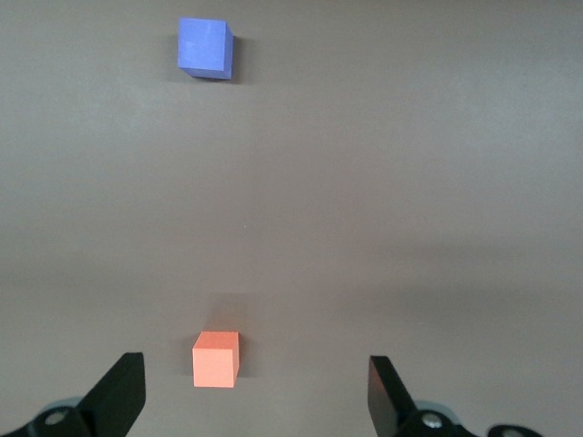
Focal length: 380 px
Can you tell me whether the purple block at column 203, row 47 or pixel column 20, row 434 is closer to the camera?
pixel column 20, row 434
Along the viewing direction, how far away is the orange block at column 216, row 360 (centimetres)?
56 cm
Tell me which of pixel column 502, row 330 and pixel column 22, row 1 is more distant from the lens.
pixel column 502, row 330
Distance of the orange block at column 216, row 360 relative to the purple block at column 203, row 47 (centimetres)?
44 cm
